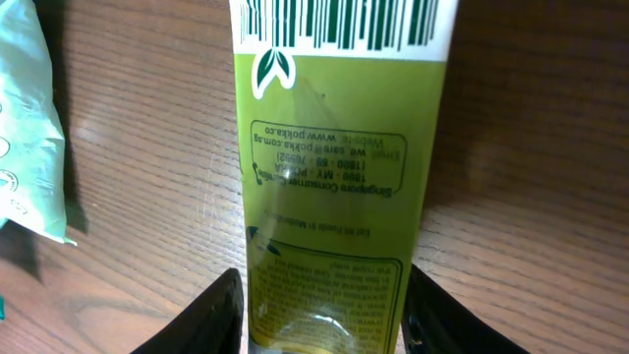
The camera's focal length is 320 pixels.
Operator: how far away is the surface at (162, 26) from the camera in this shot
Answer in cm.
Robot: Approx. 11.9cm.
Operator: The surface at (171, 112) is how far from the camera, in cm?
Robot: Approx. 13.1cm.
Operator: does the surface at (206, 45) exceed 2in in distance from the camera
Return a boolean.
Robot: True
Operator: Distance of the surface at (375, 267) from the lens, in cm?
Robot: Approx. 6.6cm.
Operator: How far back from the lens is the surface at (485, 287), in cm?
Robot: Approx. 11.4cm.
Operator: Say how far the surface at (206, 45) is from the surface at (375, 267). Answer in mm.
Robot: Approx. 98mm.
